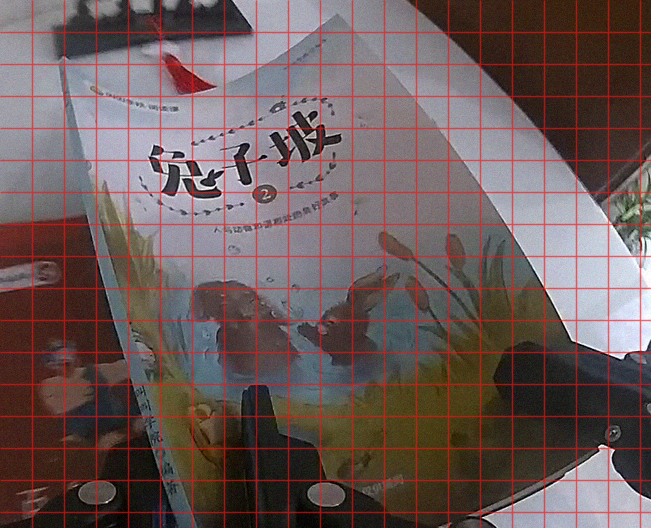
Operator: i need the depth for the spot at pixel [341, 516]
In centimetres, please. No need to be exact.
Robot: 7cm
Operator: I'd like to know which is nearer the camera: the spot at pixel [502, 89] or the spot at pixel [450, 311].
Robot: The spot at pixel [450, 311]
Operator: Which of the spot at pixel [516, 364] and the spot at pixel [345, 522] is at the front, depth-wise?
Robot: The spot at pixel [345, 522]
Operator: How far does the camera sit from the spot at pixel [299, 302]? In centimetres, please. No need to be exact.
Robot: 16cm
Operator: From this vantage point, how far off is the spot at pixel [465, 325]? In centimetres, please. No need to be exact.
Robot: 15cm
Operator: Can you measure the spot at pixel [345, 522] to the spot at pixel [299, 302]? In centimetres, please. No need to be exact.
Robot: 9cm
